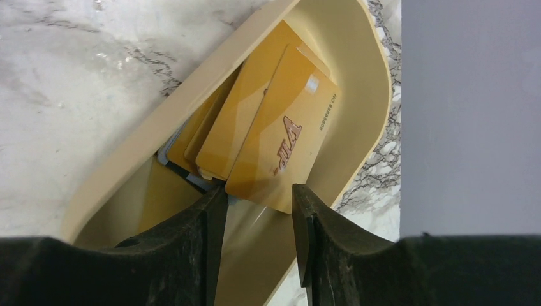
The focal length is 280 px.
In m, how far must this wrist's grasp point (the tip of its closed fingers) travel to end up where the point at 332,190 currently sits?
0.05

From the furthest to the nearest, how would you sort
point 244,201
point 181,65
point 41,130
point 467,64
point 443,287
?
point 467,64 > point 244,201 > point 181,65 > point 41,130 > point 443,287

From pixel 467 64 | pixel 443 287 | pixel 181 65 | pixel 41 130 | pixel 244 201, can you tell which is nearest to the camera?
pixel 443 287

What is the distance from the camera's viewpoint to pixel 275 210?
178 mm

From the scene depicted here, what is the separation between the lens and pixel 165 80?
0.13 meters

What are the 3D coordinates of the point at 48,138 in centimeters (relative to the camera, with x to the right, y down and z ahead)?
(-9.1, -0.7, 11.1)

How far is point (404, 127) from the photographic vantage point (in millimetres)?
303

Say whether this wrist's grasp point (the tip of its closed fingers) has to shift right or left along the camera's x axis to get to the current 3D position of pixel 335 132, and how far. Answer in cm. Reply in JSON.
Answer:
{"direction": "right", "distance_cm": 5.1}

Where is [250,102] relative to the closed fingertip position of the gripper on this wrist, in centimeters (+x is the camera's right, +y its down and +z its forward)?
(-0.5, -4.5, -0.8)

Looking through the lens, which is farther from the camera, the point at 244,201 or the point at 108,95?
the point at 244,201

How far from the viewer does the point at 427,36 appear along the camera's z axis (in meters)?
0.25

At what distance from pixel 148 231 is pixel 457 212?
12.71 inches

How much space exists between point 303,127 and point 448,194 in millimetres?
226

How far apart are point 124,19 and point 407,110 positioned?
0.892 ft

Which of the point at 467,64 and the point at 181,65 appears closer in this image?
the point at 181,65

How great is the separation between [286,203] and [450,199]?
0.745ft

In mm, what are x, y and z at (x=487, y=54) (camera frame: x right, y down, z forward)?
(177, -83, 226)

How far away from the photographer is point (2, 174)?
0.10m

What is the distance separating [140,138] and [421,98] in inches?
10.66

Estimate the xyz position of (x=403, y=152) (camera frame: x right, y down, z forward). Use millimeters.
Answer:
(152, -3, 319)

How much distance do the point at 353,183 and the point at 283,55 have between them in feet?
0.47

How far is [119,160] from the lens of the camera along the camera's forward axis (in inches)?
4.06

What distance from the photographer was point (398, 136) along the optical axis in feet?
0.90

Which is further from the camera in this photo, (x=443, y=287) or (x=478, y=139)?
(x=478, y=139)

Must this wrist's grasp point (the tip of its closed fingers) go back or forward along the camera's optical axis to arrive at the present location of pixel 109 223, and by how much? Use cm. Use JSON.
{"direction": "back", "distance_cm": 2.5}

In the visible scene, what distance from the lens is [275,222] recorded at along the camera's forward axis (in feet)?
0.57

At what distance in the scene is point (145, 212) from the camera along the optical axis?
13.8cm
